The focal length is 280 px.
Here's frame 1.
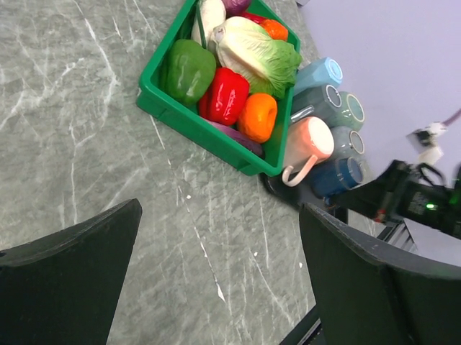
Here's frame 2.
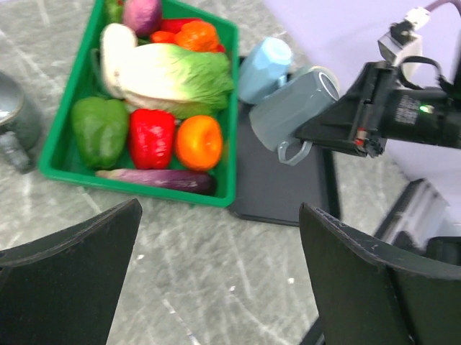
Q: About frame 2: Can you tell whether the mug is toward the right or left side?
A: right
